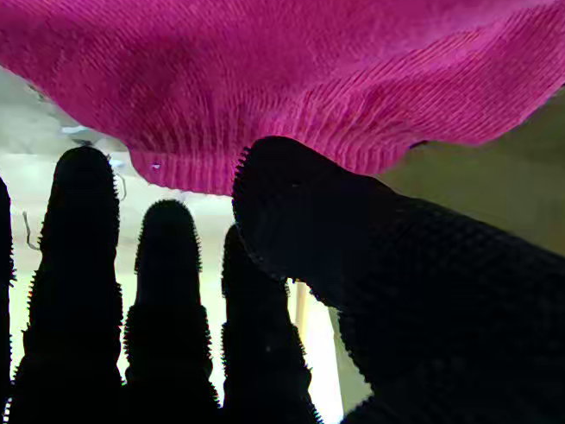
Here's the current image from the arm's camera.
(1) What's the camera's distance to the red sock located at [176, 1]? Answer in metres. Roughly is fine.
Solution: 0.07 metres
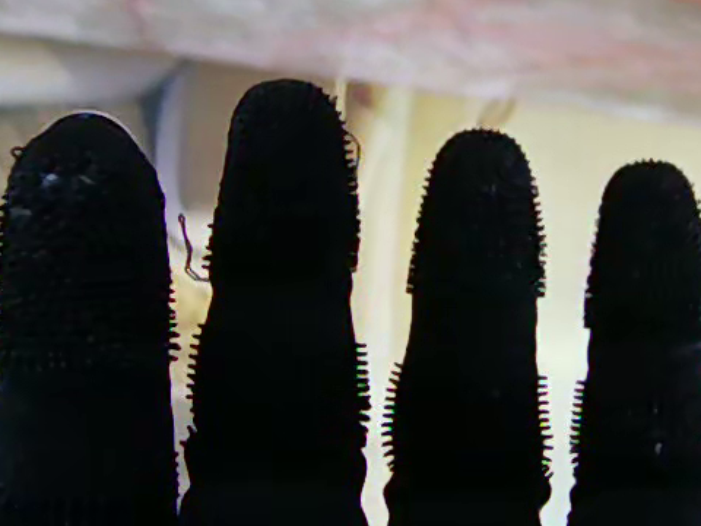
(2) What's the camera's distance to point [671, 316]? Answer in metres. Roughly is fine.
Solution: 0.10 metres
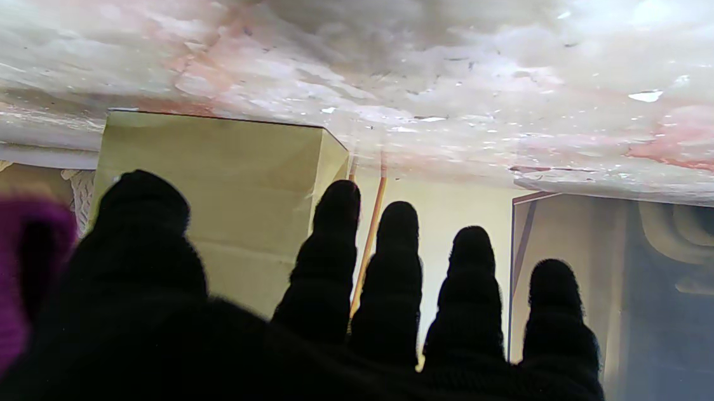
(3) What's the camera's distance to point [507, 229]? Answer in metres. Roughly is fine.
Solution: 0.67 metres
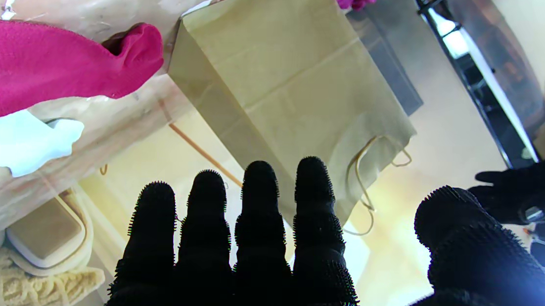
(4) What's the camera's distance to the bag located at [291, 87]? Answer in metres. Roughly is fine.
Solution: 0.30 metres
